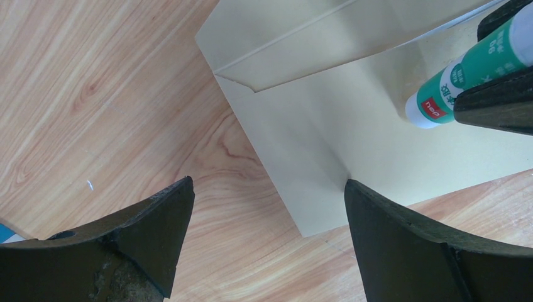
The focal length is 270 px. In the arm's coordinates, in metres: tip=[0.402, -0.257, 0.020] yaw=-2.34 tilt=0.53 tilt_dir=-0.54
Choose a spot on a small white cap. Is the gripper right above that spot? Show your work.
Small white cap: pixel (417, 117)
Where the gripper would land: (270, 180)
Error right in the picture ≈ 0.067 m
Error up in the picture ≈ 0.043 m
Picture right, in the arm's axes = (cos(yaw), sin(yaw)) = (cos(-2.34), sin(-2.34)) = (-0.696, -0.718)
Picture up, in the arm's axes = (-sin(yaw), cos(yaw)) = (0.718, -0.696)
Move = error right * picture right + error up * picture up = 0.067 * (-0.696, -0.718) + 0.043 * (0.718, -0.696) = (-0.016, -0.078) m
Target = tip + move = (0.402, -0.257) + (-0.016, -0.078) = (0.386, -0.335) m
Distance to move = sqrt((-0.016)^2 + (-0.078)^2) = 0.080 m
Lined up (within 0.02 m)? 0.080 >= 0.02, so no
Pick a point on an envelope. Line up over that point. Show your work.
Envelope: pixel (330, 131)
Where the gripper would land: (270, 180)
Error right in the picture ≈ 0.031 m
Error up in the picture ≈ 0.031 m
Picture right, in the arm's axes = (cos(yaw), sin(yaw)) = (cos(-2.34), sin(-2.34)) = (-0.696, -0.718)
Picture up, in the arm's axes = (-sin(yaw), cos(yaw)) = (0.718, -0.696)
Move = error right * picture right + error up * picture up = 0.031 * (-0.696, -0.718) + 0.031 * (0.718, -0.696) = (0.001, -0.044) m
Target = tip + move = (0.402, -0.257) + (0.001, -0.044) = (0.403, -0.301) m
Distance to move = sqrt(0.001^2 + (-0.044)^2) = 0.044 m
Already lined up (within 0.02 m)? 0.044 >= 0.02, so no
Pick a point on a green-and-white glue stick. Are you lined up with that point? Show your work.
Green-and-white glue stick: pixel (500, 55)
Where the gripper would land: (270, 180)
Error right in the picture ≈ 0.067 m
Error up in the picture ≈ 0.070 m
Picture right, in the arm's axes = (cos(yaw), sin(yaw)) = (cos(-2.34), sin(-2.34)) = (-0.696, -0.718)
Picture up, in the arm's axes = (-sin(yaw), cos(yaw)) = (0.718, -0.696)
Move = error right * picture right + error up * picture up = 0.067 * (-0.696, -0.718) + 0.070 * (0.718, -0.696) = (0.004, -0.097) m
Target = tip + move = (0.402, -0.257) + (0.004, -0.097) = (0.406, -0.354) m
Distance to move = sqrt(0.004^2 + (-0.097)^2) = 0.097 m
Lined up (within 0.02 m)? 0.097 >= 0.02, so no
